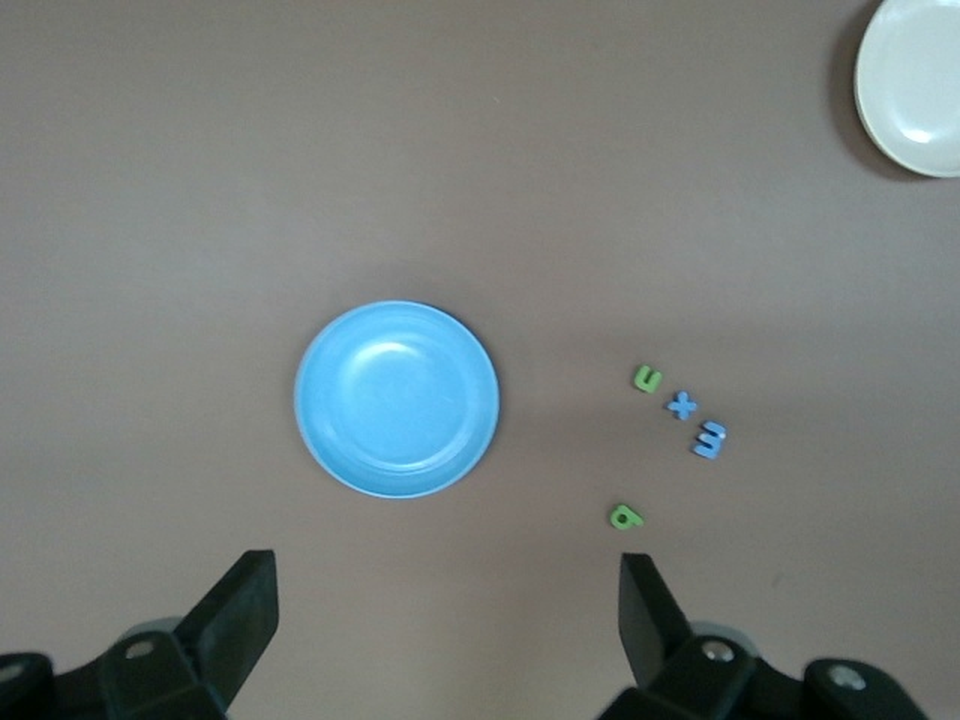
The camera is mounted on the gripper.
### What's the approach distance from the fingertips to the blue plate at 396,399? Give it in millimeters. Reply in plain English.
The blue plate at 396,399: 433 mm.

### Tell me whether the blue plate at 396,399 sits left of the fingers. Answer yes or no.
yes

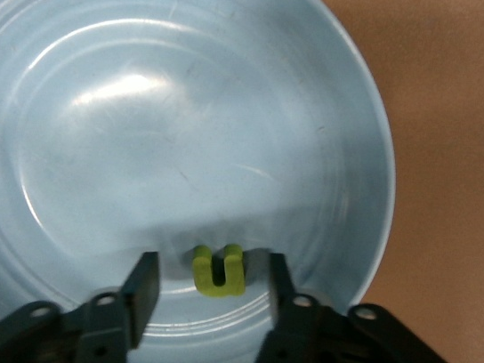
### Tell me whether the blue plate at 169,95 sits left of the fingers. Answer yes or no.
yes

